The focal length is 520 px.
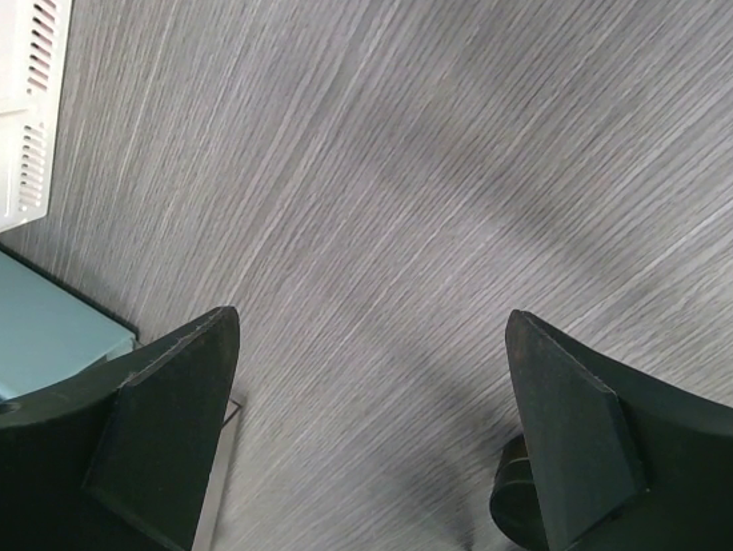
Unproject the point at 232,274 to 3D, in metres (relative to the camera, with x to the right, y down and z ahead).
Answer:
(-0.074, -0.001, 0.289)

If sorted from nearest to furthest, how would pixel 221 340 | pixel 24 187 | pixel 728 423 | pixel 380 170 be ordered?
pixel 728 423, pixel 221 340, pixel 380 170, pixel 24 187

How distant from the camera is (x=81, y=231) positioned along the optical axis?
32.9 centimetres

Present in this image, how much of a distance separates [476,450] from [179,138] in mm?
220

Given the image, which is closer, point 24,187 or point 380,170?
point 380,170

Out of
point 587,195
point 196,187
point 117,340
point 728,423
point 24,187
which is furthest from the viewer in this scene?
point 117,340

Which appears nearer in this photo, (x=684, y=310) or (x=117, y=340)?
(x=684, y=310)

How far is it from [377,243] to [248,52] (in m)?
0.102

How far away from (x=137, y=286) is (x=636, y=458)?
31.3cm

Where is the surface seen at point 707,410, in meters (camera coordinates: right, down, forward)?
(0.051, 0.020, 0.078)

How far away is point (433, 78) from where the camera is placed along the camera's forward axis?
19.8 centimetres

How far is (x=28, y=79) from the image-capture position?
262 millimetres

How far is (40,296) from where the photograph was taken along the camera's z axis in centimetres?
35.0

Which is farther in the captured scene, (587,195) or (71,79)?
(71,79)

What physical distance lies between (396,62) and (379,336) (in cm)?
13.1

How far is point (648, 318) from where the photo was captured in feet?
0.667

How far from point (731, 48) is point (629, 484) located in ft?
0.486

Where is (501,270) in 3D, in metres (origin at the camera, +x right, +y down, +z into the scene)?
(0.058, -0.002, 0.221)

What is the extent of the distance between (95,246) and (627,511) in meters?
0.333

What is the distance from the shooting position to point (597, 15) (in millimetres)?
167

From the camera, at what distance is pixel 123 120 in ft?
0.900

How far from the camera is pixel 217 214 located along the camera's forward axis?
0.275m

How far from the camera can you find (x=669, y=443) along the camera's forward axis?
6.7cm
